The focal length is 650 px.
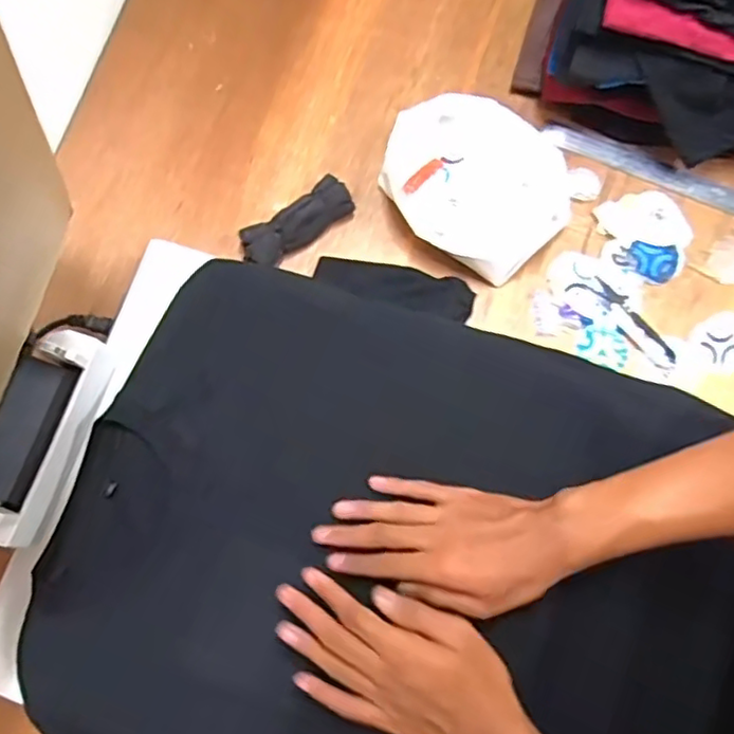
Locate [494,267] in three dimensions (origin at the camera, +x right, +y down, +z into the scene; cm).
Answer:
(13.5, -10.5, 69.9)

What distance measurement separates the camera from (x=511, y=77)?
77.0 centimetres

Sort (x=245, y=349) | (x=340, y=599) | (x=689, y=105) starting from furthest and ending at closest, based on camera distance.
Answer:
(x=689, y=105) > (x=245, y=349) > (x=340, y=599)

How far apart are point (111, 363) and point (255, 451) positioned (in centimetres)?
14.8

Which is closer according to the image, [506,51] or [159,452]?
[159,452]

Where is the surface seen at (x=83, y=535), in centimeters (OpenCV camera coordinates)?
(-22.9, 13.6, 52.2)

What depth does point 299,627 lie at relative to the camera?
48.5 centimetres

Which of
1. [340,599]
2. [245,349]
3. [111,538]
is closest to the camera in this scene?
[340,599]

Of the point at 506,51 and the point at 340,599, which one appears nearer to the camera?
the point at 340,599

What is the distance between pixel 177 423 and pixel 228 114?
39.5 centimetres

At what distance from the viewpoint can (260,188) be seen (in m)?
0.738

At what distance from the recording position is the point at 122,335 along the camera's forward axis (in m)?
0.587

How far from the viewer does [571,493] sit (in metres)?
0.477

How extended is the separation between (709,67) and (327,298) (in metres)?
0.422

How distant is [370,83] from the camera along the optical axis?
755 mm

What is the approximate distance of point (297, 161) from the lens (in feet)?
2.433

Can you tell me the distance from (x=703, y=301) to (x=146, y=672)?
2.119ft

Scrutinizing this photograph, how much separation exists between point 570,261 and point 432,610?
41.0 cm

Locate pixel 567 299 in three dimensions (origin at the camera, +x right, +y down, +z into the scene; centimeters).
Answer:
(21.2, -7.0, 69.5)

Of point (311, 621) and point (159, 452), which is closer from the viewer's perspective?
point (311, 621)

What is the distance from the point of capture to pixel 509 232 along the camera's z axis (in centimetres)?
71.1

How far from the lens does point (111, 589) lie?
51.4 cm

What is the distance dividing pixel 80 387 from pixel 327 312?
22.2 cm
